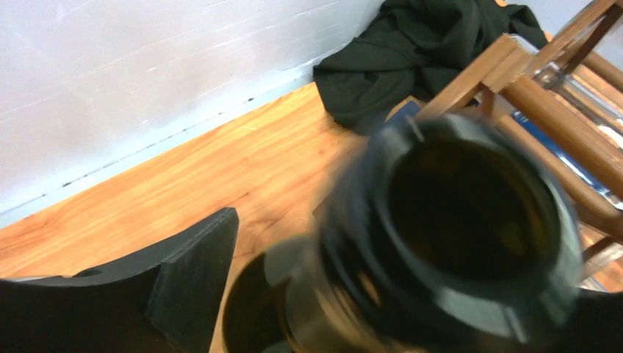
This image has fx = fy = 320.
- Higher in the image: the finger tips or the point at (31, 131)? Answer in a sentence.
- In the image, the point at (31, 131) appears higher than the finger tips.
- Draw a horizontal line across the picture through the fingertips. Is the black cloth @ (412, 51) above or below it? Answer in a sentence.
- In the picture, the black cloth @ (412, 51) is above the fingertips.
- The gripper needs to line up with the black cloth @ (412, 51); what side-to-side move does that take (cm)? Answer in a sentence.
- The left/right displacement of the black cloth @ (412, 51) relative to the tool tip is 12.0 cm to the right.
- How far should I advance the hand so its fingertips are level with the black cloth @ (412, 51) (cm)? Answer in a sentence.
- In the pointing direction, the distance still to close between the jaws and the black cloth @ (412, 51) is 31.6 cm.
